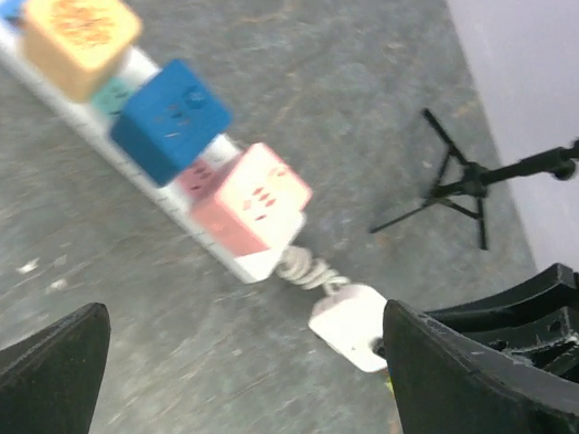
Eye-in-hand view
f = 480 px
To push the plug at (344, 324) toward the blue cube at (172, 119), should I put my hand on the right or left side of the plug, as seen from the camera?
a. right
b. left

a

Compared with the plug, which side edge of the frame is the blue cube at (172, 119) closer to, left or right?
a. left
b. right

a

